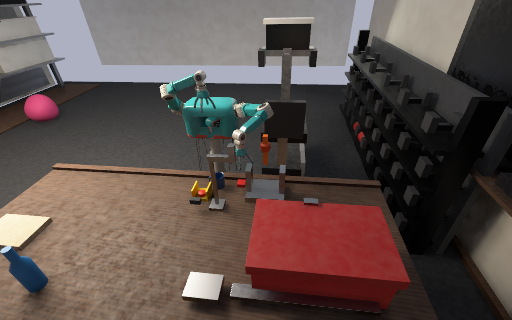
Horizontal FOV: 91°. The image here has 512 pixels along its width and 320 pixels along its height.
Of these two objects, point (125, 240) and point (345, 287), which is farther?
point (125, 240)

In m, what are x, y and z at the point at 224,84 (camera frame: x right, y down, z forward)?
(-0.891, -2.135, 7.075)

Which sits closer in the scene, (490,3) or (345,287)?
(345,287)

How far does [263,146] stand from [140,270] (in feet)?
3.34

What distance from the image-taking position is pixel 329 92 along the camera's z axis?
630.8 cm

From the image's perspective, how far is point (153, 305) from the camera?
1239 millimetres

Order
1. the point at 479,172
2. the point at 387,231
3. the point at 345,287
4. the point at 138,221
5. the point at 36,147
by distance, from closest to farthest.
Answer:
the point at 345,287 < the point at 387,231 < the point at 138,221 < the point at 479,172 < the point at 36,147

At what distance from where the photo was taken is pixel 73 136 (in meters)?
4.67

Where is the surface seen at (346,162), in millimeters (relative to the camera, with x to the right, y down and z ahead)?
(1355, 37, 3746)

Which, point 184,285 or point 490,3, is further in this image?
point 490,3

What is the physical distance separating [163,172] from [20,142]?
13.960ft

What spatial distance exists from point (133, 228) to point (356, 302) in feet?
4.54

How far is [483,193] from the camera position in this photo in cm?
222.6

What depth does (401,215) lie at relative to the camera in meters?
2.44

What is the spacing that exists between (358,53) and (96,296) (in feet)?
15.99

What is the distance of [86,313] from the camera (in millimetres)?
1215

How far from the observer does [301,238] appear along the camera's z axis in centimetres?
122.3

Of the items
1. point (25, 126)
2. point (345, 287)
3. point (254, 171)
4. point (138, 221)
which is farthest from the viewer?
point (25, 126)

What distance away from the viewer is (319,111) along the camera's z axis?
5.34m

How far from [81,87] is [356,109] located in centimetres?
731.0

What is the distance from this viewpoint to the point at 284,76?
3.17 metres

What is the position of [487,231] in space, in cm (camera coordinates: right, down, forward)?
(200.1, 61.8, 216.3)

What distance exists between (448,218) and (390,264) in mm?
1573
